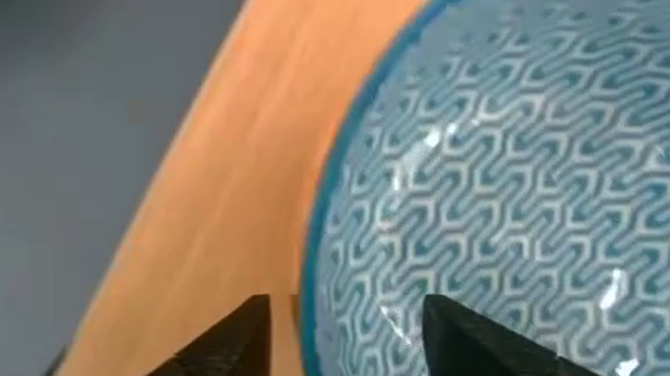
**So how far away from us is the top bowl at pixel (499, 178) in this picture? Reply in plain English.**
The depth of the top bowl at pixel (499, 178) is 120 mm.

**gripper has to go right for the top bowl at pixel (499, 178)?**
yes

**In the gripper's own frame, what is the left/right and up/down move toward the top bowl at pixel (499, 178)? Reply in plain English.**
The sideways and vertical offset from the gripper's axis to the top bowl at pixel (499, 178) is 37 mm right and 27 mm up.

